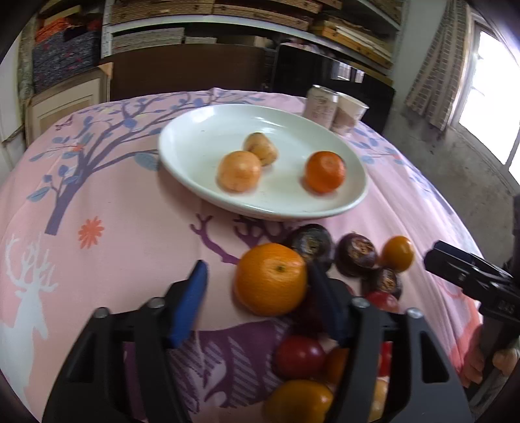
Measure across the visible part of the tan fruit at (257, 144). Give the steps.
True size ≈ 3.9 cm
Edges: (247, 136), (275, 160)
Size in the image = √((275 - 247)² + (160 - 136)²) = 37 px
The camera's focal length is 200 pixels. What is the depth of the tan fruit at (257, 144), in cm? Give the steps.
Distance from the camera = focal length × true size / size in the image = 200 × 3.9 / 37 = 21.1 cm
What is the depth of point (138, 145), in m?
0.228
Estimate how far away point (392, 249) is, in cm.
15.4
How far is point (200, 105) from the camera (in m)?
0.352
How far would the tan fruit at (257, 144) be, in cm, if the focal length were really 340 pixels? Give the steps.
Distance from the camera = focal length × true size / size in the image = 340 × 3.9 / 37 = 35.8 cm
